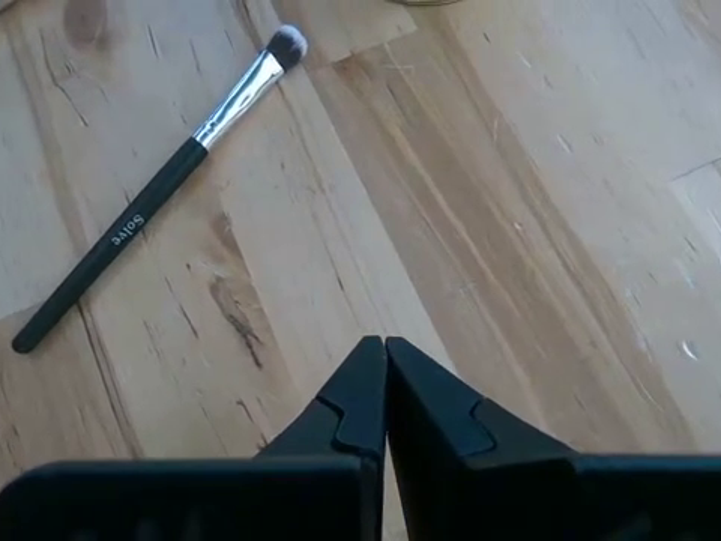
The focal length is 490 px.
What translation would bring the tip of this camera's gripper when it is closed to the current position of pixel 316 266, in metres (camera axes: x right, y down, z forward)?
(-0.020, -0.020, 0.043)

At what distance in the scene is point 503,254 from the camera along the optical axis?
0.153 m

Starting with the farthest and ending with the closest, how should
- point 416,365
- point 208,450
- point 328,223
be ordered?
point 328,223, point 208,450, point 416,365

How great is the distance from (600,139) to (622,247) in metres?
0.038

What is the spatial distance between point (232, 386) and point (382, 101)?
4.19 inches

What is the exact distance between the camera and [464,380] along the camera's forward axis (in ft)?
0.465

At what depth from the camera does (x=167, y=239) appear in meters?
0.155

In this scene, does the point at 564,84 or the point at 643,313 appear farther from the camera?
the point at 564,84

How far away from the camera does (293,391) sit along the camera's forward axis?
14.1 centimetres

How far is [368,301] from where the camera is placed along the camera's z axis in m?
0.149

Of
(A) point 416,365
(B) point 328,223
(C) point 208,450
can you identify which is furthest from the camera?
(B) point 328,223

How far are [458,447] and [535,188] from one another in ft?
0.384

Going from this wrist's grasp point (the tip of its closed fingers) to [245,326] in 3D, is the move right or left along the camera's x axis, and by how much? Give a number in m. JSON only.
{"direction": "left", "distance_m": 0.041}

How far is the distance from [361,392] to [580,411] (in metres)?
0.090

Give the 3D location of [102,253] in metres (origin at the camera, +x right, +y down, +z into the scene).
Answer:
(-0.080, -0.005, 0.148)

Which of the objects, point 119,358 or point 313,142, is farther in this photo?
point 313,142

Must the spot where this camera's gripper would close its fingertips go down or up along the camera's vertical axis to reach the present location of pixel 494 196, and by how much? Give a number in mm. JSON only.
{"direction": "up", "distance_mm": 43}

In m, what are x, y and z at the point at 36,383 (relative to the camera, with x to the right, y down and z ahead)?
(-0.097, 0.034, 0.142)

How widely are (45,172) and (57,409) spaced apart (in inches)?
3.16

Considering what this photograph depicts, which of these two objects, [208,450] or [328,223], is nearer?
[208,450]

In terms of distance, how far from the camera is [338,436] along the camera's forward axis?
6.3 centimetres

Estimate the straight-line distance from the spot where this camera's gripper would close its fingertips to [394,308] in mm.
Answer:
39

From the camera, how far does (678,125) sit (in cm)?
16.6

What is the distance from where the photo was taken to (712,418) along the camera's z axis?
0.453 ft

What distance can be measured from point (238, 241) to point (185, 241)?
1.7 cm

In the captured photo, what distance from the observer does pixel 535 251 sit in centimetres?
15.3

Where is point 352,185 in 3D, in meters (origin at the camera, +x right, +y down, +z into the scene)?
(-0.003, -0.028, 0.160)
